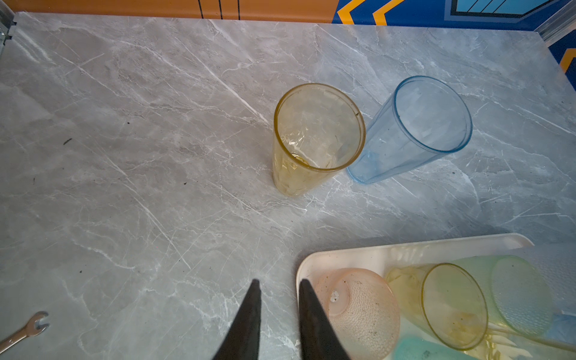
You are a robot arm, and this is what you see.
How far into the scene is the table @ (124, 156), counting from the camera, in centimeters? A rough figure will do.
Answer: 29 centimeters.
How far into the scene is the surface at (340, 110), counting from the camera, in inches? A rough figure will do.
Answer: 8 inches.
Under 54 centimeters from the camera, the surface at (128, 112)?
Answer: Yes.
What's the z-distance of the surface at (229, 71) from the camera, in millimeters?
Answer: 355 millimeters.
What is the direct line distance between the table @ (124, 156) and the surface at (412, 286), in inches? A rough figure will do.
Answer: 16 inches.
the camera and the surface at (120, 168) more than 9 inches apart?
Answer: Yes.
